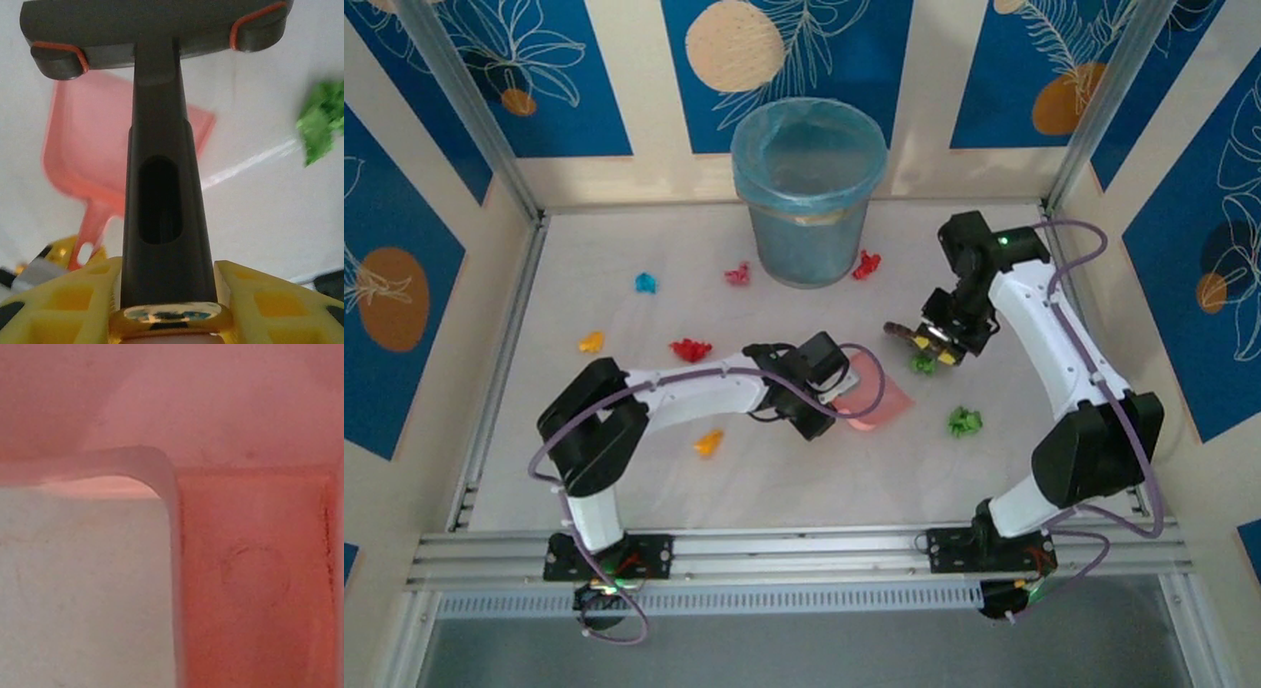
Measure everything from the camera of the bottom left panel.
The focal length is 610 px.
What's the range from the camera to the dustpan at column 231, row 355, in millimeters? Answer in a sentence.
From where the picture was taken, the dustpan at column 231, row 355 is about 124 millimeters away.
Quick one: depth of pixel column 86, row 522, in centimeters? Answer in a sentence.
Seen from the camera, pixel column 86, row 522 lies at a depth of 12.8 centimeters.
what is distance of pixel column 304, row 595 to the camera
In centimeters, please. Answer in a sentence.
The estimated depth of pixel column 304, row 595 from the camera is 8.3 centimeters.
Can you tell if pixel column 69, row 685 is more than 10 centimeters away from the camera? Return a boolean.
True
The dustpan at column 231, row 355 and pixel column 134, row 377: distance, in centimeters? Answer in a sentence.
Pixel column 134, row 377 lies at a distance from the dustpan at column 231, row 355 of about 2.0 centimeters.
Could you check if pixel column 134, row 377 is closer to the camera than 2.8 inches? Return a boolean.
False
